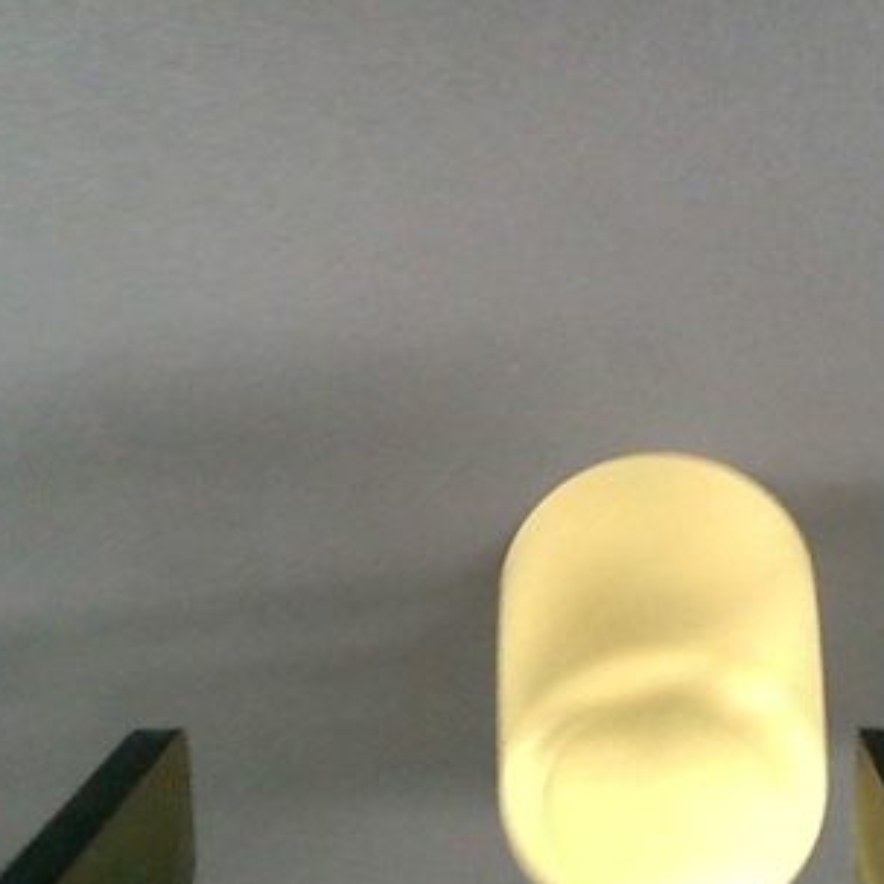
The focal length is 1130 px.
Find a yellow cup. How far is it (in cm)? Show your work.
Position in the image: (660, 704)
Edges: (500, 697), (821, 697)
Size in pixels = 821 - 500 = 321 px
Real size: about 5.9 cm
Depth = focal length * real size / size in pixels = 1130 * 5.9 / 321 = 20.8 cm
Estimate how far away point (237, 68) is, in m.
0.25
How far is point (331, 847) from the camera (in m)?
0.29
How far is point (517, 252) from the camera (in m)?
0.26
